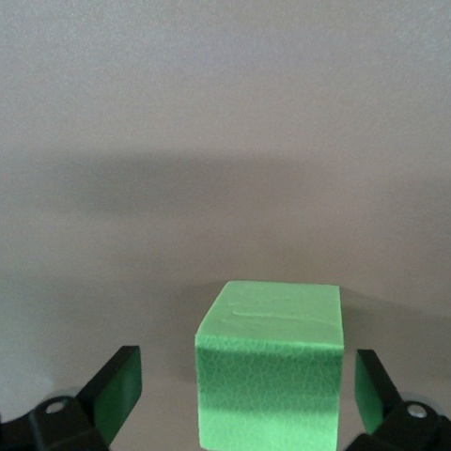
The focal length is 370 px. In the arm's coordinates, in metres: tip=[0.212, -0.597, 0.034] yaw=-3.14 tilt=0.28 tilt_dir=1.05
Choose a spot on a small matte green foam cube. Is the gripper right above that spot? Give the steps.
Small matte green foam cube: pixel (271, 365)
Spot straight below the gripper: (248, 367)
Error right in the picture ≈ 0.013 m
Error up in the picture ≈ 0.018 m
Picture right, in the arm's axes = (cos(yaw), sin(yaw)) = (cos(-3.14), sin(-3.14)) = (-1.000, -0.002)
Picture up, in the arm's axes = (-sin(yaw), cos(yaw)) = (0.002, -1.000)
Move = error right × picture right + error up × picture up = 0.013 × (-1.000, -0.002) + 0.018 × (0.002, -1.000) = (-0.013, -0.018) m
Goal = tip + move = (0.212, -0.597) + (-0.013, -0.018) = (0.199, -0.615) m
Distance to move = √((-0.013)² + (-0.018)²) = 0.022 m
Lined up (within 0.02 m)? 0.022 ≥ 0.02, so no
